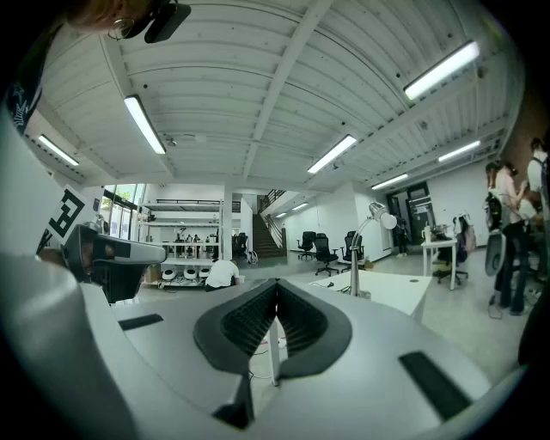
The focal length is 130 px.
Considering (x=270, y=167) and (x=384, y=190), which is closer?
(x=270, y=167)

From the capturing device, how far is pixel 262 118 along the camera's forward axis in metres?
1.580

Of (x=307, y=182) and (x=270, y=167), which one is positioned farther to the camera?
(x=307, y=182)

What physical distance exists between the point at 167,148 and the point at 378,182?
5.808 m

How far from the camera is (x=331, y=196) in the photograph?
4656mm

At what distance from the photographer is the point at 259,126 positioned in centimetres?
173.8

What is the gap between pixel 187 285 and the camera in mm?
2193

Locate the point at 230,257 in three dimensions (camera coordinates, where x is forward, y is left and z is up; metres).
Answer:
(3.072, 1.162, -0.989)

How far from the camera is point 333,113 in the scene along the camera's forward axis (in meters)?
1.633

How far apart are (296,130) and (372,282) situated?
7.837ft

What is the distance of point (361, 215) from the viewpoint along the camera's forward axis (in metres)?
3.761

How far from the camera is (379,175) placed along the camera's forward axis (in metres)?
3.498

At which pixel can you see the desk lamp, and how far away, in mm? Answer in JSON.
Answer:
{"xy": [354, 257], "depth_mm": 512}

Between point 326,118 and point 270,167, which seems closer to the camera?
point 326,118

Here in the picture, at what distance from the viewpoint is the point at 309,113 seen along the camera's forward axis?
1.660 m

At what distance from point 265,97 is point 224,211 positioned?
104.63 inches

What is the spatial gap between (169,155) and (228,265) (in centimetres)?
266.3

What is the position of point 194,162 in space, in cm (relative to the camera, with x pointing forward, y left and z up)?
(267.5, 197.7, 132.0)

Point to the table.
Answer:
[391,296]
